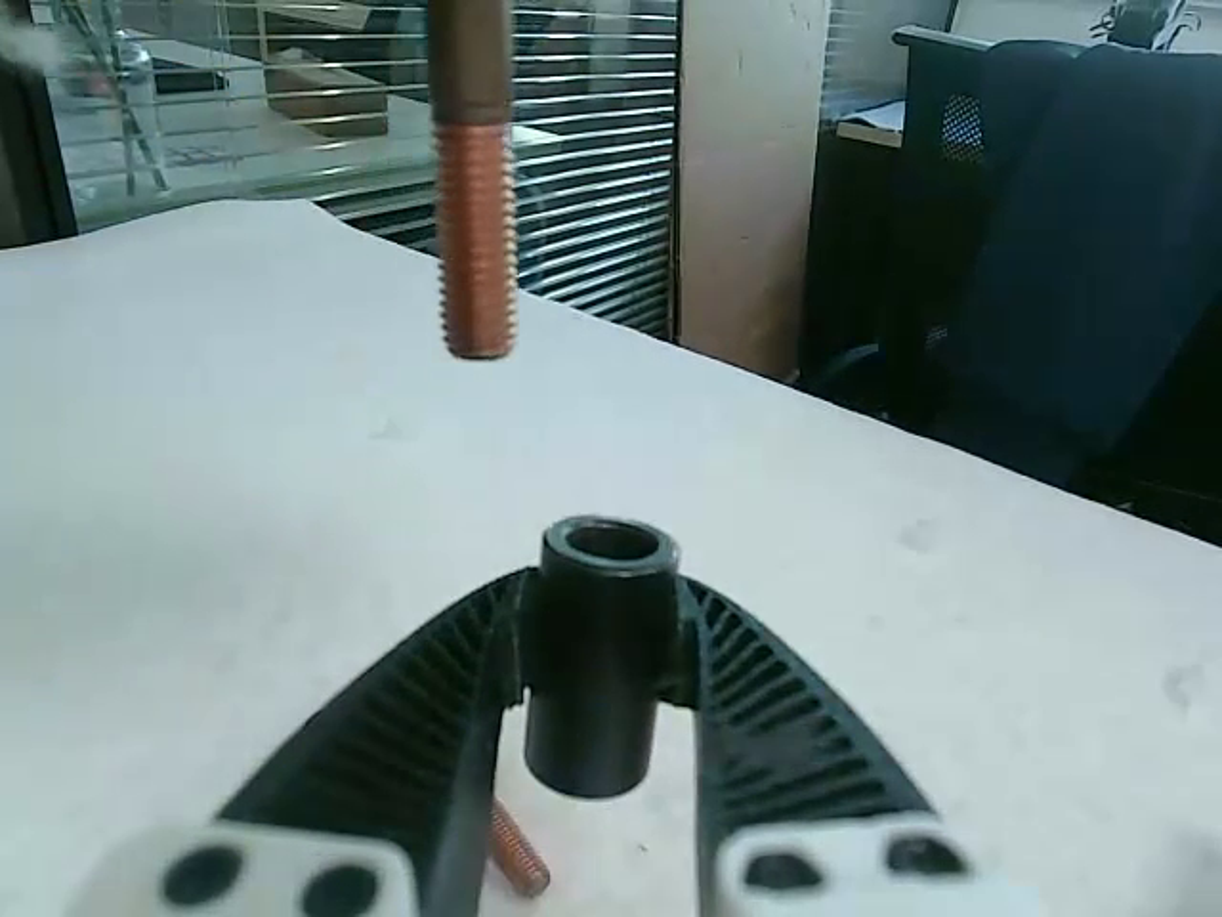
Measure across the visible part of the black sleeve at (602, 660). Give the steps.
Actual size ≈ 4.2 cm
Endpoints: (602, 518), (602, 797)
Size in the image = 797 - 518 = 279 px
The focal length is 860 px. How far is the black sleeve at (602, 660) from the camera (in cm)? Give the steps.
Depth = focal length · actual size / size in the image = 860 · 4.2 / 279 = 12.9 cm
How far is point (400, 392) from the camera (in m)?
0.47
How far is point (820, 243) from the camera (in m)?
1.81
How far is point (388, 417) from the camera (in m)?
0.45
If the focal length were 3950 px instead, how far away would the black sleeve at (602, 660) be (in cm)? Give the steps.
Depth = focal length · actual size / size in the image = 3950 · 4.2 / 279 = 59.5 cm
